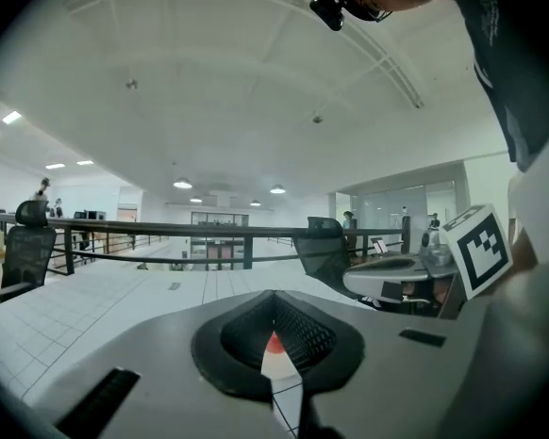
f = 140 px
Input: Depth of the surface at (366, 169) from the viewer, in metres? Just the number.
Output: 3.172
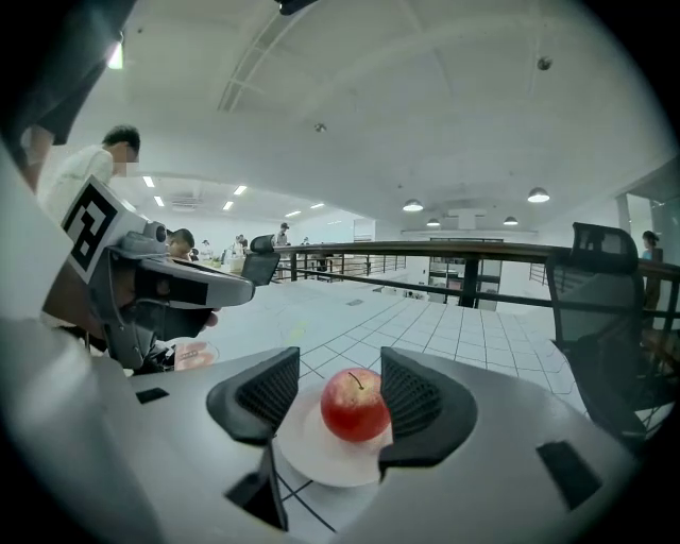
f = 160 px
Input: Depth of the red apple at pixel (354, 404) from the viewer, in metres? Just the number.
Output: 0.121
